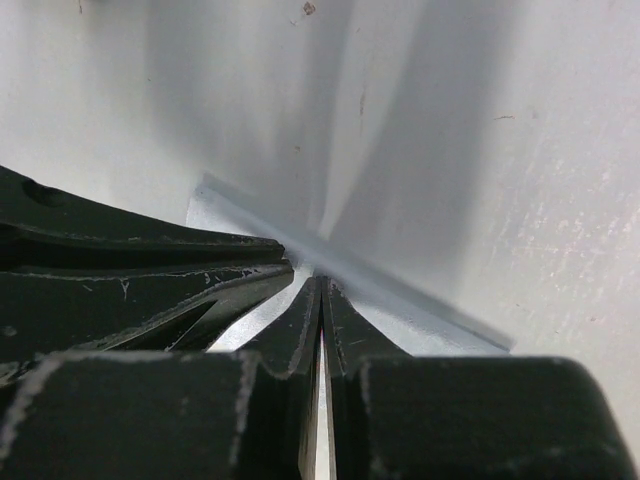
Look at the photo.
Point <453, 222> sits 5 inches from the camera.
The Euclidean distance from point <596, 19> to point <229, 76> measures 5 inches.
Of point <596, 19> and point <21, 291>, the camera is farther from point <596, 19>.
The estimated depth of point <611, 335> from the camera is 5 inches.
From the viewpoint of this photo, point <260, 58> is 6 inches away.
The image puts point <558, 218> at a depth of 5 inches.
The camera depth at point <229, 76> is 6 inches.
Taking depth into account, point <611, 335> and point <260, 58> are 6 inches apart.
